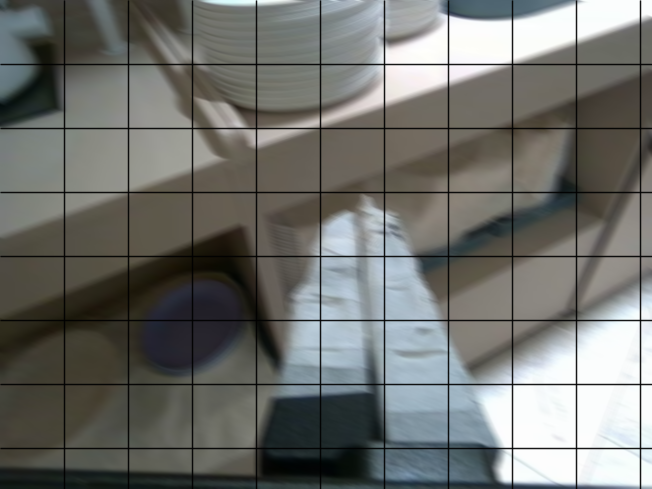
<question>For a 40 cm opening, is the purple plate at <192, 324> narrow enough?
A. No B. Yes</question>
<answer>B</answer>
